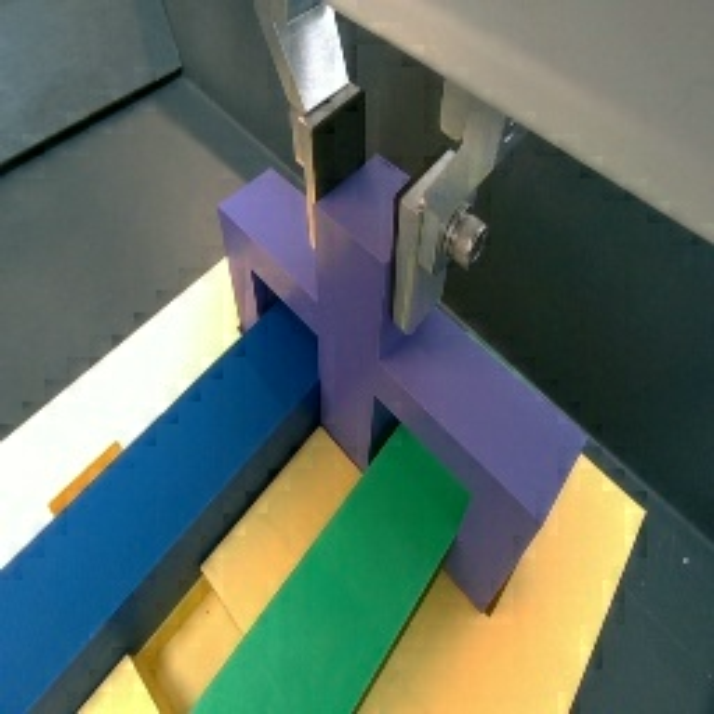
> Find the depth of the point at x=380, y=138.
30.0 centimetres
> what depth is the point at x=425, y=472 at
17.2 centimetres
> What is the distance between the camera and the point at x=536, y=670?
16.7 centimetres
